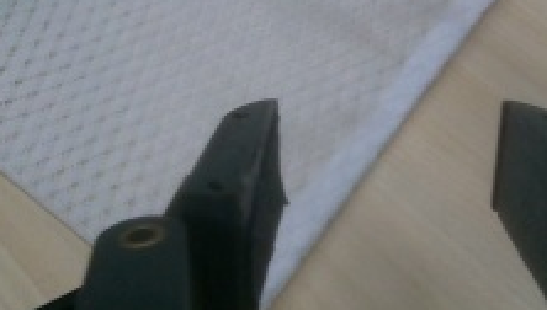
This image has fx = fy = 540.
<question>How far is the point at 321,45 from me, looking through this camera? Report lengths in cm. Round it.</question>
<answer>The depth is 18 cm.</answer>
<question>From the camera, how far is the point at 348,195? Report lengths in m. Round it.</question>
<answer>Maybe 0.16 m.</answer>
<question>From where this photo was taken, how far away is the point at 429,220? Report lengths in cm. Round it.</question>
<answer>The depth is 16 cm.</answer>
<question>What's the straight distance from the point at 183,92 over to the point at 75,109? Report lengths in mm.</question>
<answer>~35 mm</answer>
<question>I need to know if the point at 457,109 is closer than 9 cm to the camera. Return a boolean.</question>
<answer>False</answer>
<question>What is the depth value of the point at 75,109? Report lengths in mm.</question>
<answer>Its depth is about 182 mm.</answer>
